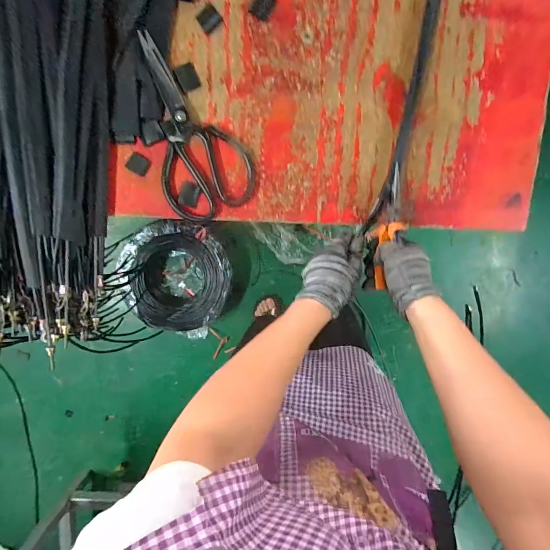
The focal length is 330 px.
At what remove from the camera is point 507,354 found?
4.070 feet

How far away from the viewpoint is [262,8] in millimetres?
414

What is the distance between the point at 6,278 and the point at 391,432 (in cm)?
59.5

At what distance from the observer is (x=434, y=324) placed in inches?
14.11

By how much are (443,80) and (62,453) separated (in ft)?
5.92

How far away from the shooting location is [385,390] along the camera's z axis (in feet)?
2.02

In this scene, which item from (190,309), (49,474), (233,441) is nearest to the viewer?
(233,441)

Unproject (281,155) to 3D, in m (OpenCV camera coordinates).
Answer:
(0.008, -0.157, 0.438)

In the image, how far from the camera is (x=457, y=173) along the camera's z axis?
447 mm

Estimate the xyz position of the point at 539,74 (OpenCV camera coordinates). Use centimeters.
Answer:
(33.4, -25.3, 42.1)

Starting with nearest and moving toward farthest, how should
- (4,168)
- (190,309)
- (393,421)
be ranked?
(4,168) < (393,421) < (190,309)

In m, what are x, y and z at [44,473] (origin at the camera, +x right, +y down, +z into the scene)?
(-0.952, 0.817, 1.374)

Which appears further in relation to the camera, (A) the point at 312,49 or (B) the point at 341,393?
(B) the point at 341,393

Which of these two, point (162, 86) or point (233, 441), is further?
point (162, 86)

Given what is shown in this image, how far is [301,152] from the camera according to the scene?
438 mm

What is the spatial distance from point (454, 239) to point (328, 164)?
0.95 metres

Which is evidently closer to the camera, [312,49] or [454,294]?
[312,49]

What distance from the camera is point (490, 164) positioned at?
446mm

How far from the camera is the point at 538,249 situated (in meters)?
1.19

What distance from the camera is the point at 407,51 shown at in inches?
16.34

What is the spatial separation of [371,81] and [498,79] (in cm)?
16.2

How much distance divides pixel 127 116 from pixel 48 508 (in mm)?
1657

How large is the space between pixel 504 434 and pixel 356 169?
12.98 inches
